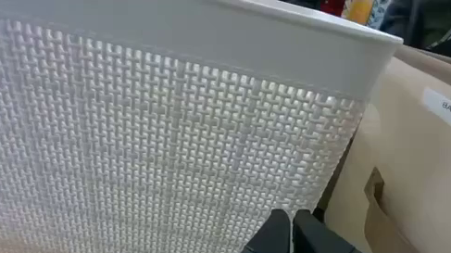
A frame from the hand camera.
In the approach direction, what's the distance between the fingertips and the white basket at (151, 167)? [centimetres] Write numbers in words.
four centimetres
